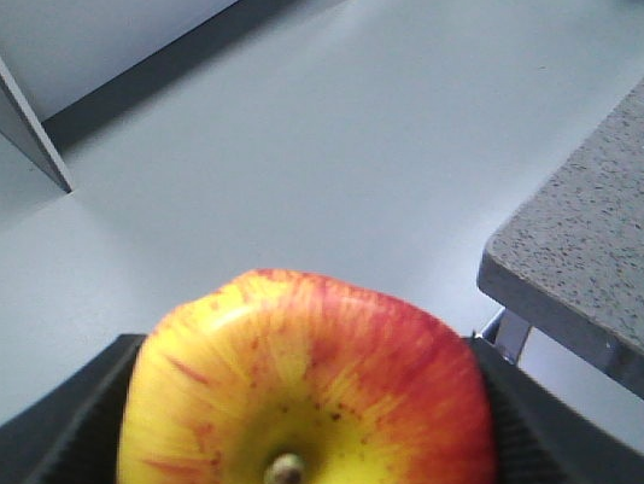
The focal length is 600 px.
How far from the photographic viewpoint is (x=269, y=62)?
179.7 centimetres

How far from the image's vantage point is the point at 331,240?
4.548ft

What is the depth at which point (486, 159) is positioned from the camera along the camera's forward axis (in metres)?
1.494

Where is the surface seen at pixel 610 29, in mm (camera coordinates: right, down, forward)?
(840, -620, 1765)

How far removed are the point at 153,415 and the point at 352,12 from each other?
1984 millimetres

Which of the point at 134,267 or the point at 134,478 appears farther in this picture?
the point at 134,267

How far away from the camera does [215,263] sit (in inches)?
54.16

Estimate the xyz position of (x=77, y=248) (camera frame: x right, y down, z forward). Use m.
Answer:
(-0.589, 0.014, 1.432)

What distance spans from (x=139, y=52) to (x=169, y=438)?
1935 millimetres

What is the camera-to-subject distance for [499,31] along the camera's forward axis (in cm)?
179.3

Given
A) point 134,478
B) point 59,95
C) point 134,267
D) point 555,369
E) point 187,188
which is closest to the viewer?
point 134,478

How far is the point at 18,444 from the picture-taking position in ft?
0.249

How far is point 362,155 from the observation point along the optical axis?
153.7cm

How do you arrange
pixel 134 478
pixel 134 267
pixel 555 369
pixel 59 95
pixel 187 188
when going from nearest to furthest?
pixel 134 478 → pixel 555 369 → pixel 134 267 → pixel 187 188 → pixel 59 95

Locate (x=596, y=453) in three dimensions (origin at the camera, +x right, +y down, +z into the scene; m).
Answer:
(0.034, 0.026, 0.076)

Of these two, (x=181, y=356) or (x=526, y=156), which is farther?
(x=526, y=156)

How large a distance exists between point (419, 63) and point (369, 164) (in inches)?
16.62

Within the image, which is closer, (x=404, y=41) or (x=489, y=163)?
(x=489, y=163)

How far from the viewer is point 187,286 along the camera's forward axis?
134.5 cm

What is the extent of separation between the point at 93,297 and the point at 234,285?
1.349m

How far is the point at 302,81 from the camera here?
1.731 metres

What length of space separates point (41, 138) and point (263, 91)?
2.029 ft

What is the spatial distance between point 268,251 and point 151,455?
1.302 meters
